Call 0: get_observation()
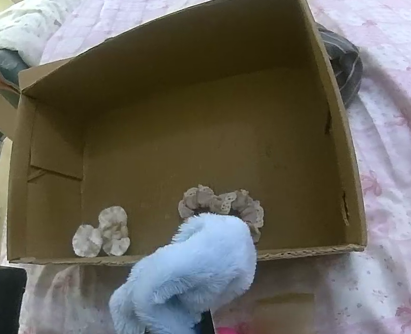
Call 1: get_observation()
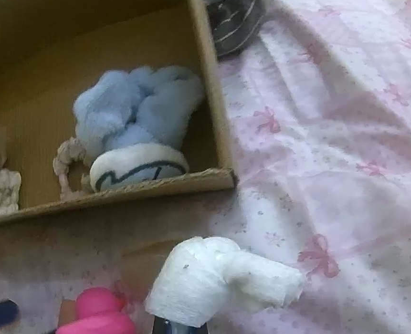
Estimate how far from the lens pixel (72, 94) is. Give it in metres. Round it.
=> About 0.24 m.
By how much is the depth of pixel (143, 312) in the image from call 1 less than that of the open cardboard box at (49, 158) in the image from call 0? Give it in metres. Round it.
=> 0.13 m.
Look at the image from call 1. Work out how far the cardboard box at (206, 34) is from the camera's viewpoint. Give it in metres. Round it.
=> About 0.13 m.
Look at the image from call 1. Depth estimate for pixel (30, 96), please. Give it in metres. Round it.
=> About 0.25 m.
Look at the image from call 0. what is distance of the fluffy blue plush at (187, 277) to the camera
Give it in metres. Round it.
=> About 0.09 m.
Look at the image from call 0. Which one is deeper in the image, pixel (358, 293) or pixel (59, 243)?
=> Pixel (59, 243).
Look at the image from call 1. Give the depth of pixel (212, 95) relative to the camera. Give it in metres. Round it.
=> About 0.12 m.
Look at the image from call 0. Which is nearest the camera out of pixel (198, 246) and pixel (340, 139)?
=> Pixel (198, 246).
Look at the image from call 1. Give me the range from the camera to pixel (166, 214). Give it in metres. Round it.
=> About 0.18 m.
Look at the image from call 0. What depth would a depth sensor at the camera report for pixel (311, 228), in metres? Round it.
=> About 0.22 m.
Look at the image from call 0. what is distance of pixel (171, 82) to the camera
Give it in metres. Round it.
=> About 0.29 m.
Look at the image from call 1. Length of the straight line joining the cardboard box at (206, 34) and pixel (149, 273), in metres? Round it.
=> About 0.13 m.
